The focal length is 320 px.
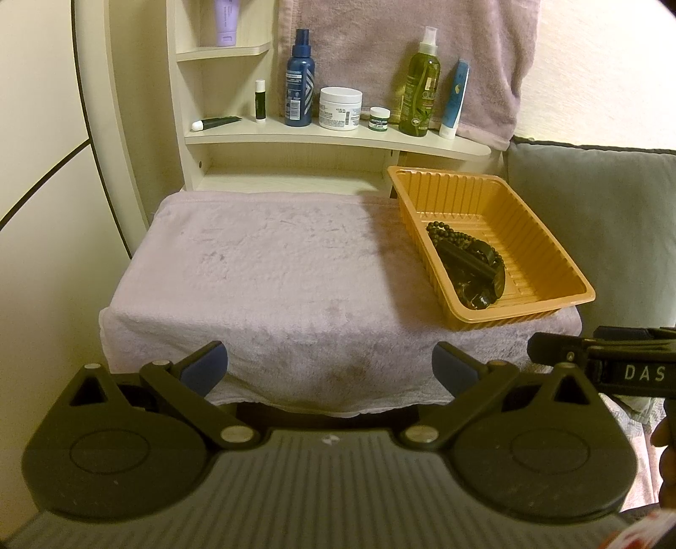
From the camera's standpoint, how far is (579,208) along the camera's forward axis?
1.156 ft

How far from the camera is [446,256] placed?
34.6 centimetres

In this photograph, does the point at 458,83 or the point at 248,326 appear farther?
the point at 458,83

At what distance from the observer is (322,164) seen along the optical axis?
21.28 inches

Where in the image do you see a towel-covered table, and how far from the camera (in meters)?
[275, 275], 0.350 meters

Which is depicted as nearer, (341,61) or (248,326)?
(248,326)

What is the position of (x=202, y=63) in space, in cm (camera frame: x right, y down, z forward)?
(-20.6, -32.6, 38.6)

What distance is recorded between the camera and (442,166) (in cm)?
52.7

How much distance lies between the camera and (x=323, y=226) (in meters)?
0.415

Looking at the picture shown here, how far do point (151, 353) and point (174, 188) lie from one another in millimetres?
380

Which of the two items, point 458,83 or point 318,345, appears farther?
point 458,83

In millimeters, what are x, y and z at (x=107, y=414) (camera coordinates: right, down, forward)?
(-53, 34, 55)

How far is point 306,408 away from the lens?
0.380m

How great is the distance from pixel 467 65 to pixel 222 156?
44.2 centimetres

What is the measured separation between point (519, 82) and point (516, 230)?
27.1 cm

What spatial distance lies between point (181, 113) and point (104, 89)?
0.176 metres

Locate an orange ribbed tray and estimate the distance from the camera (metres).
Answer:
(545, 249), 0.354 metres

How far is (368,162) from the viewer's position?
540mm

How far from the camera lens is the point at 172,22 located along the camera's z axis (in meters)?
0.268
